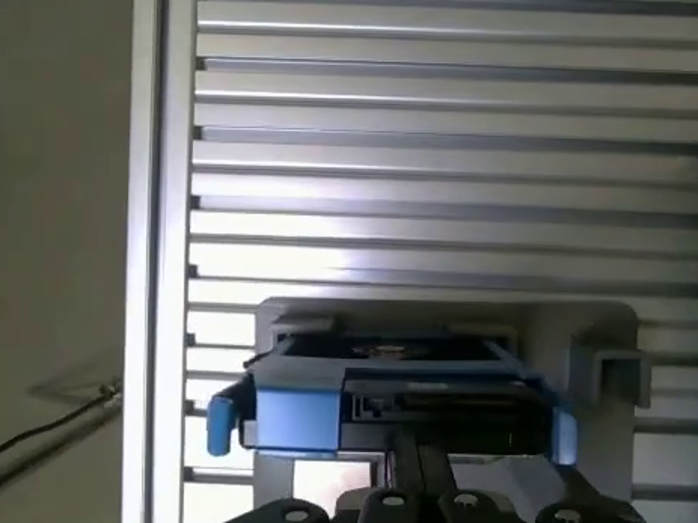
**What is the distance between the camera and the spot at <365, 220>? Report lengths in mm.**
341

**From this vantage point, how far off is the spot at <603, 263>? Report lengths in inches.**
13.1

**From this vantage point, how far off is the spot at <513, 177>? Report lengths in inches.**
13.3

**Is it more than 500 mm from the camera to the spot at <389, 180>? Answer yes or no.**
No

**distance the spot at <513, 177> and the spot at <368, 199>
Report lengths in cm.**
8.3

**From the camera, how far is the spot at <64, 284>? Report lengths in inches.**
46.8

